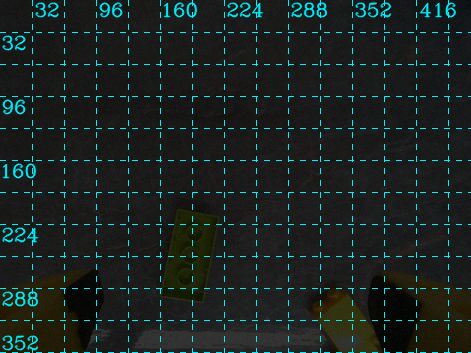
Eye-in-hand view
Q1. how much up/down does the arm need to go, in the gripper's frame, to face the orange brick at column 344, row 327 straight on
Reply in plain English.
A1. Move 12.7 centimeters down.

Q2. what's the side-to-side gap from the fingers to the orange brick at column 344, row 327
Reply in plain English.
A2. It's 8.4 centimeters right.

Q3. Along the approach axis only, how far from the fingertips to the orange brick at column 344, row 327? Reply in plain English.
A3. Around 8.0 centimeters to go.

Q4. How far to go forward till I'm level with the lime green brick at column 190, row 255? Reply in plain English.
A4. The lime green brick at column 190, row 255 is 9.8 centimeters ahead.

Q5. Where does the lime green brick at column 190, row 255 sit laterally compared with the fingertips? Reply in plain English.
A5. It comes to 3.4 centimeters left.

